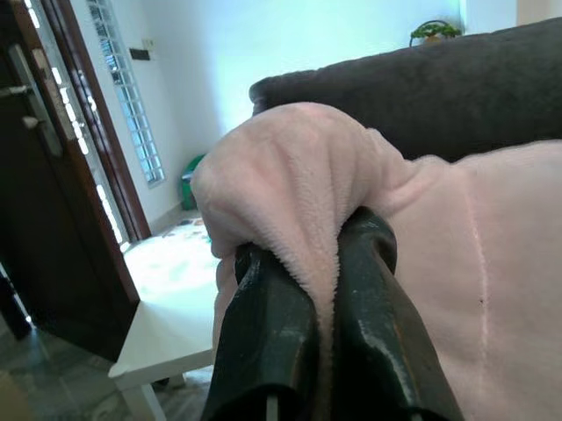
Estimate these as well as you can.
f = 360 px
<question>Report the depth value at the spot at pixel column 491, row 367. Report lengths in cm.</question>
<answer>8.2 centimeters</answer>
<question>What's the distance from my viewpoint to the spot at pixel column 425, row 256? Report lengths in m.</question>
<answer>0.100 meters</answer>
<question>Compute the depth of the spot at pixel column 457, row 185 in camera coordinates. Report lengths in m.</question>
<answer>0.116 meters</answer>
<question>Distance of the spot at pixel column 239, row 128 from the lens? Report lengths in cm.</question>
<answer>8.5 centimeters</answer>
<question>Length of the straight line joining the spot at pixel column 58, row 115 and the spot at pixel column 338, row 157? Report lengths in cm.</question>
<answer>107.3 centimeters</answer>
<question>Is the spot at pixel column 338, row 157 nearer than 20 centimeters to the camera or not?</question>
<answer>yes</answer>
